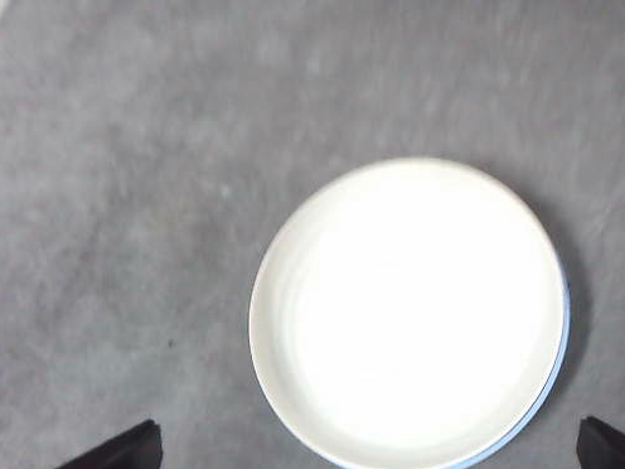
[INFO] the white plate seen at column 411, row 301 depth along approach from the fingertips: 25 centimeters
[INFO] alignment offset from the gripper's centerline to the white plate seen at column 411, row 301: right 3 centimeters / down 7 centimeters
